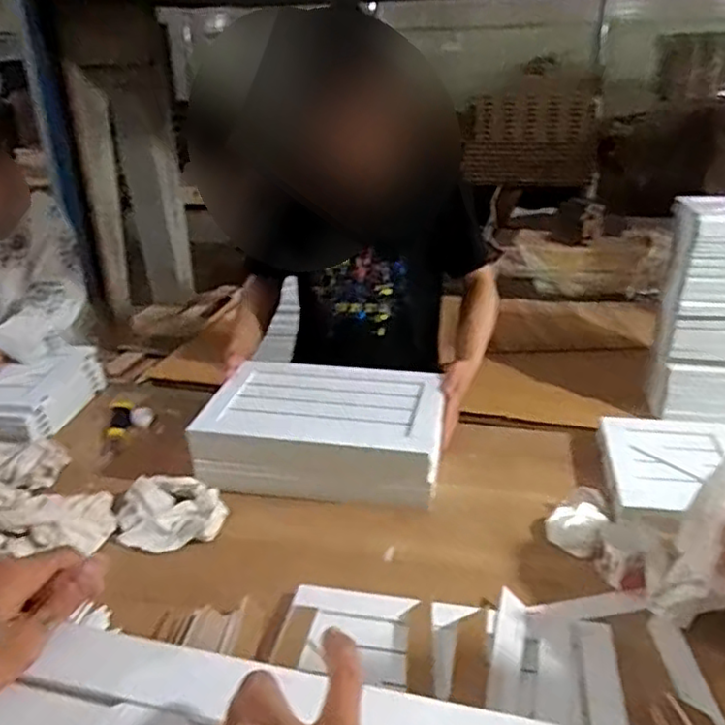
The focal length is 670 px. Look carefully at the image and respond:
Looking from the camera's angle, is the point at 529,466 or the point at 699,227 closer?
the point at 529,466

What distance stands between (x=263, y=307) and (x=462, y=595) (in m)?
0.81

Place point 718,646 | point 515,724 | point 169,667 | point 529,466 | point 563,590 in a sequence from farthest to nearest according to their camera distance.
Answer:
point 529,466, point 563,590, point 718,646, point 169,667, point 515,724

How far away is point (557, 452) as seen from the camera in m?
1.28

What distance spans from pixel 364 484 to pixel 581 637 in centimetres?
41.3

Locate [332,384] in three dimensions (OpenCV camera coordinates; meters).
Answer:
(-0.059, 0.044, 1.334)

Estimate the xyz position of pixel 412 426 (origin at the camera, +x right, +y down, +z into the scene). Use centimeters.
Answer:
(8.7, 11.2, 115.6)

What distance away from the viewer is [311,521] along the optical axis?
109.6 centimetres

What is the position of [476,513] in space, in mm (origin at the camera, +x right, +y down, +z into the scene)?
(191, 253, 1119)

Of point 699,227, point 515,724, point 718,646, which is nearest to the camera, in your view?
point 515,724

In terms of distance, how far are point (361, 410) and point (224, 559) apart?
1.176 ft

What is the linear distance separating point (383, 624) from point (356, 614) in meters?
0.04

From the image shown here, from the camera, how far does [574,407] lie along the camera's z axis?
8.029 feet

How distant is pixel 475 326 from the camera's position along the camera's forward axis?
1394 mm

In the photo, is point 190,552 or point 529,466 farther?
point 529,466

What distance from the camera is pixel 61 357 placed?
1.52m

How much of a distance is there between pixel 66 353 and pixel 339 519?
0.82m

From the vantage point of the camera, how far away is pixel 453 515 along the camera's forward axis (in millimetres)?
1112

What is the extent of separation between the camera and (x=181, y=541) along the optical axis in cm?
108.5

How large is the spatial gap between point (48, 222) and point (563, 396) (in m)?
1.82

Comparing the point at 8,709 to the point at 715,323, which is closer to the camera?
the point at 8,709

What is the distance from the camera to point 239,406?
4.080 feet

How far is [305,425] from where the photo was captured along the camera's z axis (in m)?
1.17
